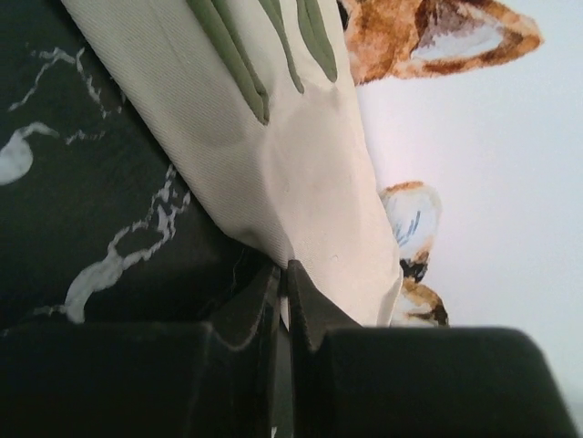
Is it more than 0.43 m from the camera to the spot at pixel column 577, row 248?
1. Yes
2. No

2.

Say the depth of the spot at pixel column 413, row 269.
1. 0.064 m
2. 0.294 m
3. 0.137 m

2.

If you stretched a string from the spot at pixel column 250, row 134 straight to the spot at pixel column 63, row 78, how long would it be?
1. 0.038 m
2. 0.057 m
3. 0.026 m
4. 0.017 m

2.

